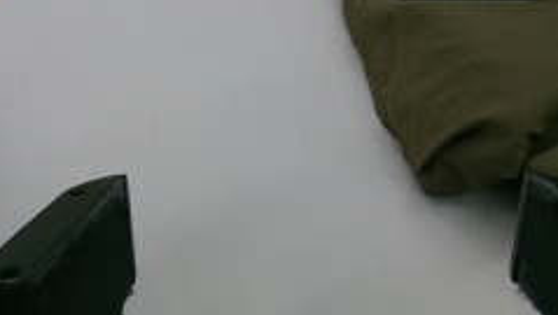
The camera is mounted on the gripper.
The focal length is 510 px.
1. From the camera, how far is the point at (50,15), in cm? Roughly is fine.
approx. 35 centimeters
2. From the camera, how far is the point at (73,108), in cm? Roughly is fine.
approx. 28 centimeters
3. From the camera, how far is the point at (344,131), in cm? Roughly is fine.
approx. 28 centimeters
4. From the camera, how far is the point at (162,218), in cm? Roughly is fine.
approx. 23 centimeters
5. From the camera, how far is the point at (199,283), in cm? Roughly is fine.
approx. 21 centimeters
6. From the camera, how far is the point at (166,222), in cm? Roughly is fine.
approx. 23 centimeters
